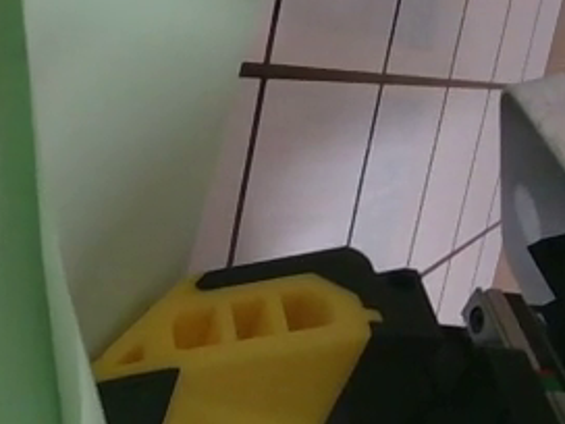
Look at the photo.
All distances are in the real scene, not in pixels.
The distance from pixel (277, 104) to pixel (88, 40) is 8.9 cm.
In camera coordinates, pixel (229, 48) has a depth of 19.3 cm.
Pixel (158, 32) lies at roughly 16.4 cm from the camera.
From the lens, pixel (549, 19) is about 61.9 cm away.
